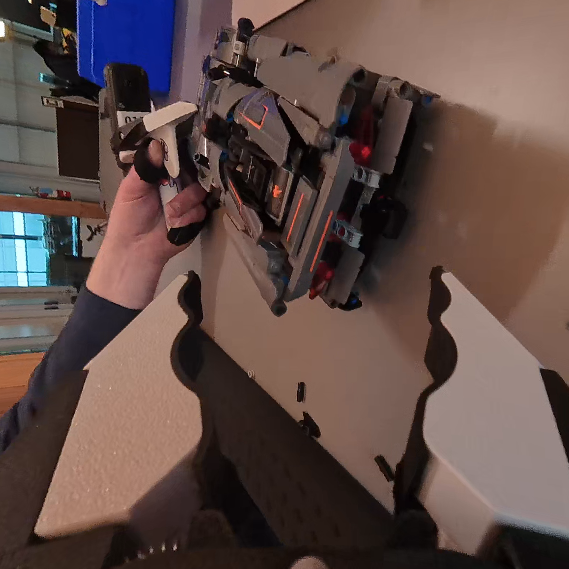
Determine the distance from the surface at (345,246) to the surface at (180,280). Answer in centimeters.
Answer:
11.0
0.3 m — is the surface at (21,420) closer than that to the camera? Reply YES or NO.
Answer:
NO
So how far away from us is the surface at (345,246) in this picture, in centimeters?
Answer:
21.1
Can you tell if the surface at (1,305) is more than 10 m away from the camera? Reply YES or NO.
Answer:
NO
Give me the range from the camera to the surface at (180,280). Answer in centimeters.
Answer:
12.4
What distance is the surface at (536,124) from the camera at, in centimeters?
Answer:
16.2
